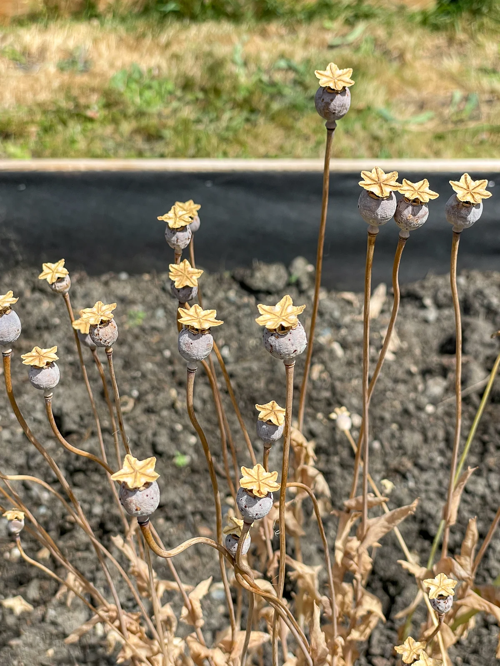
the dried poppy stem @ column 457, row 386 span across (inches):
0.1
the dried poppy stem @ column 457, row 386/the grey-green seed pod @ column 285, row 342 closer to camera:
grey-green seed pod
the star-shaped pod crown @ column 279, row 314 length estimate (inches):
0.8
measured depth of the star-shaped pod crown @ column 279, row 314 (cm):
39.6
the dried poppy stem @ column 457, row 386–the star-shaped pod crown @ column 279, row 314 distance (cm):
15.7
